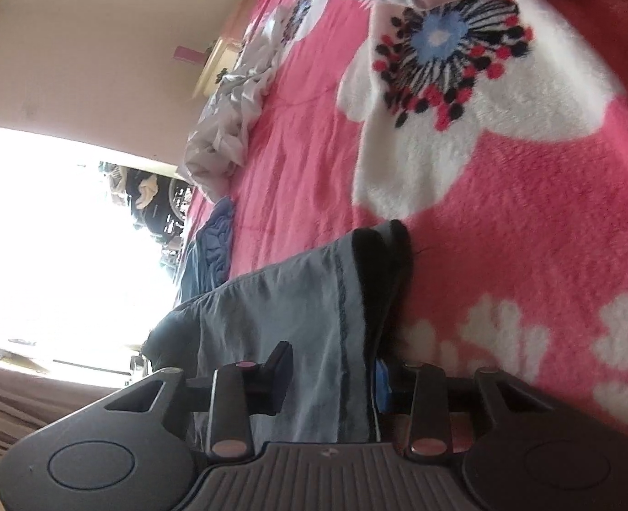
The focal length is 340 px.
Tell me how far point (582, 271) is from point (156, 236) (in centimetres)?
220.5

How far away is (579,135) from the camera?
0.266 ft

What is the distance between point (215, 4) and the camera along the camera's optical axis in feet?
3.939

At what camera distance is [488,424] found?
0.201 feet

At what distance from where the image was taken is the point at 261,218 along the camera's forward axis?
13.08 inches

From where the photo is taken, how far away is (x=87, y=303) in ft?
8.563

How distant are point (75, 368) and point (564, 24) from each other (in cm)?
288.3

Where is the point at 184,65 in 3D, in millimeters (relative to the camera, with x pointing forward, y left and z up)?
(1419, 645, 942)

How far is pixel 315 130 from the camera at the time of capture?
0.896 feet

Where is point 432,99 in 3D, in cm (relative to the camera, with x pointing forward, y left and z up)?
(15.3, -5.9, 7.9)

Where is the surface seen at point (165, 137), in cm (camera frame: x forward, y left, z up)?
(149.1, 72.5, 58.0)

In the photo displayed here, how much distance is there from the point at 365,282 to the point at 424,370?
0.206ft

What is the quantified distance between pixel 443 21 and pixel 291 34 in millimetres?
354

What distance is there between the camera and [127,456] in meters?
0.046

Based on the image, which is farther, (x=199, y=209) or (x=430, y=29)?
(x=199, y=209)

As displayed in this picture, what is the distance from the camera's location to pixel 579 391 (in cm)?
6.7

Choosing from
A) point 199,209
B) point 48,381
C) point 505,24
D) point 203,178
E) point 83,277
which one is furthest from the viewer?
point 83,277

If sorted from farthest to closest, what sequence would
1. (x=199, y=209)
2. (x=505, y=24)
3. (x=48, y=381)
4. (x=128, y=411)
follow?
(x=48, y=381) > (x=199, y=209) > (x=505, y=24) > (x=128, y=411)

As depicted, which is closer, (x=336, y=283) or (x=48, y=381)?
(x=336, y=283)

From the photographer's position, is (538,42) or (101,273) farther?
(101,273)

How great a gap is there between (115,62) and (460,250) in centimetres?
184.0

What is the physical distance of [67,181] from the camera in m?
2.440

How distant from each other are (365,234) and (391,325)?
42 millimetres
